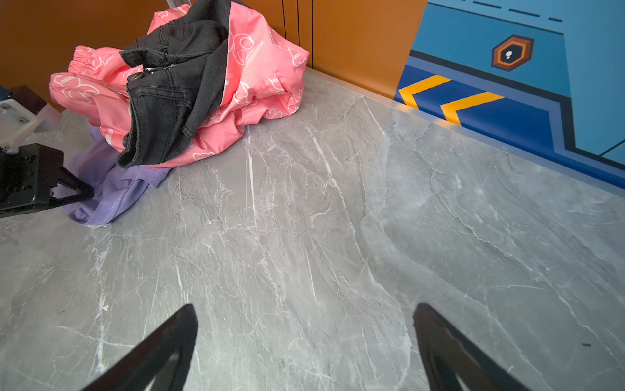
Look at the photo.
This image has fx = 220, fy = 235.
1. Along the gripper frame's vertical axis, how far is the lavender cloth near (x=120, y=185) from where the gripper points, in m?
0.062 meters down.
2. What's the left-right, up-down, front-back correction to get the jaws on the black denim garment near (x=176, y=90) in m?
0.166 meters to the left; 0.066 meters up; 0.255 meters forward.
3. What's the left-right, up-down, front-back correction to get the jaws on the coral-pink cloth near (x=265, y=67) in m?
0.052 meters to the left; 0.092 meters up; 0.286 meters forward.
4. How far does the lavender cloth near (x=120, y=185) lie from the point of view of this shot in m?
0.343 meters.
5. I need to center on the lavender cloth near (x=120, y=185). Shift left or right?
Left.
